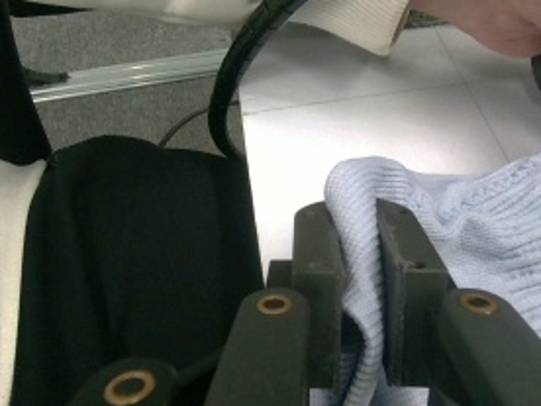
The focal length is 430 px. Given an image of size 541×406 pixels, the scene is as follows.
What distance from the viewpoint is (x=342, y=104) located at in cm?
19.9

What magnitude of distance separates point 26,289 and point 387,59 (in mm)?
217

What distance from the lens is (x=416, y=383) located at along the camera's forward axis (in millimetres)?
78

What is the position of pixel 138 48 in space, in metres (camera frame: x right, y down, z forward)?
(-0.374, -0.443, 1.264)

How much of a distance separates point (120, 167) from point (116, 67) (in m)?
1.05

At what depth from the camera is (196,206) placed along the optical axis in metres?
0.26

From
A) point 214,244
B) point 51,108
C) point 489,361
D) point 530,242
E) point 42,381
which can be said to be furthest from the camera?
point 51,108

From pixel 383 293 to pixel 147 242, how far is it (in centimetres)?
18.6

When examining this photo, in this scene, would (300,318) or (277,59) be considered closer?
(300,318)

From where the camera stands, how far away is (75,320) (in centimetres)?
22.6

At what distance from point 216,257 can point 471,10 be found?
0.17 meters

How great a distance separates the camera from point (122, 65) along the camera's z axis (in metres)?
1.22

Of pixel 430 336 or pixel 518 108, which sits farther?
pixel 518 108

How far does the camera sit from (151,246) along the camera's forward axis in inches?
9.76

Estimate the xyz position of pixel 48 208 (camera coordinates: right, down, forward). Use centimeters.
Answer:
(-12.8, 0.4, 25.9)

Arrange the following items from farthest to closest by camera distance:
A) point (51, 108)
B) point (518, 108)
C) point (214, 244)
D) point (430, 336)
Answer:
point (51, 108) → point (214, 244) → point (518, 108) → point (430, 336)

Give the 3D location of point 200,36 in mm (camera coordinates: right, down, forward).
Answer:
(-198, -484, 1269)

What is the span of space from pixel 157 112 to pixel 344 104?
100.2 cm

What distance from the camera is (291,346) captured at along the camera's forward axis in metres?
0.06

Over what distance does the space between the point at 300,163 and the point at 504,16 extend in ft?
0.32

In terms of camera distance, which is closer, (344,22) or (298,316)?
(298,316)

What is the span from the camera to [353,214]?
0.323 feet

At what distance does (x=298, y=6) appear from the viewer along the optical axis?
0.17m
